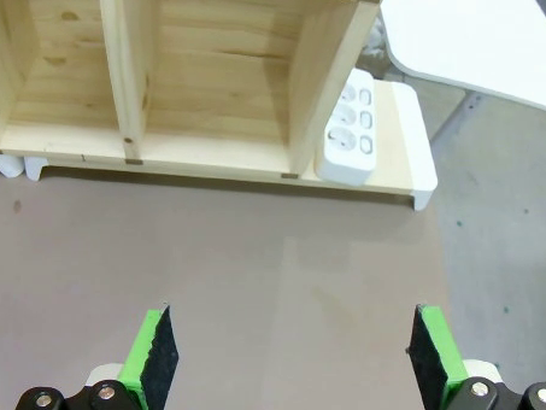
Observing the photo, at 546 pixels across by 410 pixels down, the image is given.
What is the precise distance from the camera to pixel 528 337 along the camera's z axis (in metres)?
1.563

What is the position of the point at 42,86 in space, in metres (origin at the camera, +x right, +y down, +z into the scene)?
(-0.311, -0.158, 0.519)

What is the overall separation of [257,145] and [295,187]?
96 mm

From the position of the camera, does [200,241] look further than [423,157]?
No

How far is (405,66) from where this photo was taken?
79.5 cm

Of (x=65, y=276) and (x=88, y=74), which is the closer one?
(x=65, y=276)

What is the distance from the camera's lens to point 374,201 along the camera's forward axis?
61.3cm

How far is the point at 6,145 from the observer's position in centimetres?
47.3

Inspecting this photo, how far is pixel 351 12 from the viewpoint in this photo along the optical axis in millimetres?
321

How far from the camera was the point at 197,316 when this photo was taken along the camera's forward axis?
49.6 cm

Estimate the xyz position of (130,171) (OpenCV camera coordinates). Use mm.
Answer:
(-191, -44, 566)

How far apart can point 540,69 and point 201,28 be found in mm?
848

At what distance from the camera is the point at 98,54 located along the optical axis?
55.3 cm

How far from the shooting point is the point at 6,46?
0.445m

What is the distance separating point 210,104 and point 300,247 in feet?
0.718

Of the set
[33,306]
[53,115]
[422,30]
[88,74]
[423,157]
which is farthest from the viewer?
[422,30]

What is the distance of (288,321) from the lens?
1.685 feet

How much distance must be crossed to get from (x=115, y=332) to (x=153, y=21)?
363 millimetres

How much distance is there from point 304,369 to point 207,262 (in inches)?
6.84

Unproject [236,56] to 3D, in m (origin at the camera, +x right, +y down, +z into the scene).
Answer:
(-0.052, -0.209, 0.590)

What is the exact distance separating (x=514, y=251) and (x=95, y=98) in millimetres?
1827

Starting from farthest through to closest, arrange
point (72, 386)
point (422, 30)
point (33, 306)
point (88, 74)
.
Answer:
point (422, 30)
point (88, 74)
point (33, 306)
point (72, 386)

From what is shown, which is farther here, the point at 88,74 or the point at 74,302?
the point at 88,74
